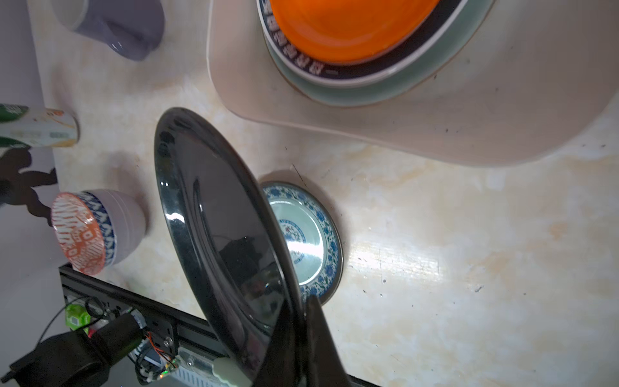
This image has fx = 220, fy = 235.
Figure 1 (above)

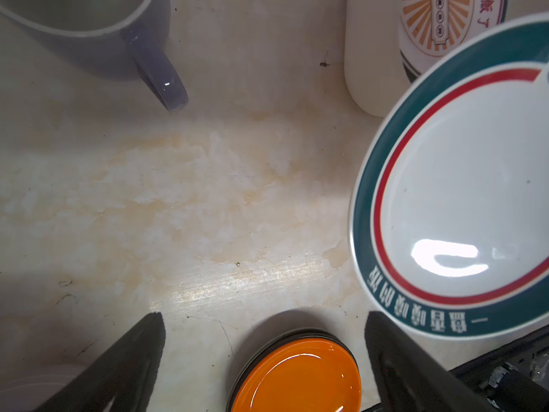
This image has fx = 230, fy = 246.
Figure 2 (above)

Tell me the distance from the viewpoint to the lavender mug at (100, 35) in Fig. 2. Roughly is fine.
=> About 100 mm
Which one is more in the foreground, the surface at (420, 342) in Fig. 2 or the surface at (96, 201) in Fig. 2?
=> The surface at (96, 201) in Fig. 2
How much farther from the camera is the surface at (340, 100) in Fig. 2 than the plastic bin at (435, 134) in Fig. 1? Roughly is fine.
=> 46 mm
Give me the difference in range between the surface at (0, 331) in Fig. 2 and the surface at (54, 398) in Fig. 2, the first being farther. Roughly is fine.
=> About 113 mm
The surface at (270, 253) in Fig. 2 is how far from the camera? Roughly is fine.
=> About 241 mm
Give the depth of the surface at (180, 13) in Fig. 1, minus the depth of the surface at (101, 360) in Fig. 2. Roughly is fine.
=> 221 mm
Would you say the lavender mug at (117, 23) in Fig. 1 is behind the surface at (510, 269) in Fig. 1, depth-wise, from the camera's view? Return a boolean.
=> True
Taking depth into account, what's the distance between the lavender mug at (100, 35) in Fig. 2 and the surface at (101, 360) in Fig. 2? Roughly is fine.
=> About 125 mm
